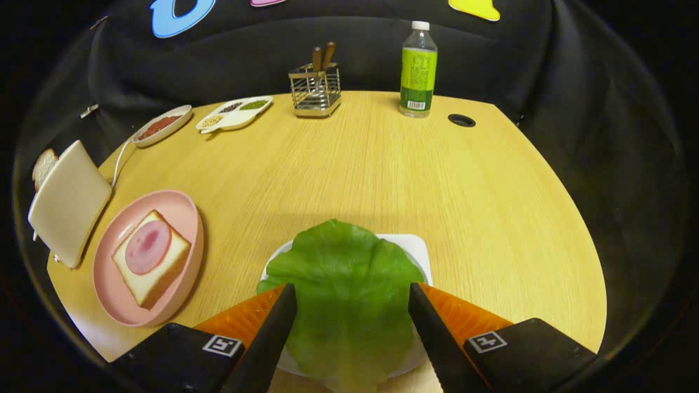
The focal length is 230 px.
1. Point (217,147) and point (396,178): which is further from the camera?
point (217,147)
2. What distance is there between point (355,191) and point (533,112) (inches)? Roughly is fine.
30
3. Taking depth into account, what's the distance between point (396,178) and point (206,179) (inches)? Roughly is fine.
11
